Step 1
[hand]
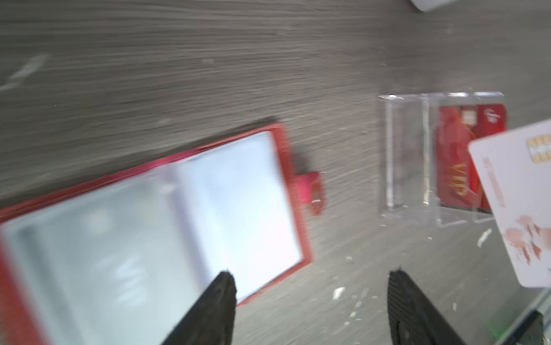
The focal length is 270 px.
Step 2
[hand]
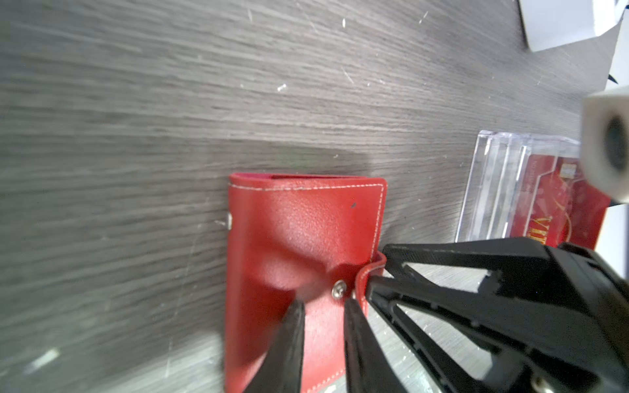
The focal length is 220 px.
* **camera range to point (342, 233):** 9.5 cm.
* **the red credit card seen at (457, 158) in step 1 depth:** 21.8 cm.
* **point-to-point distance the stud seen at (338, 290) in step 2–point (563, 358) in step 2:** 7.3 cm.
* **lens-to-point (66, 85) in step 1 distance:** 13.9 cm.
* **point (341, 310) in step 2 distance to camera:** 10.6 cm.
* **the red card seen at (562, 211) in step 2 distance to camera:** 17.4 cm.
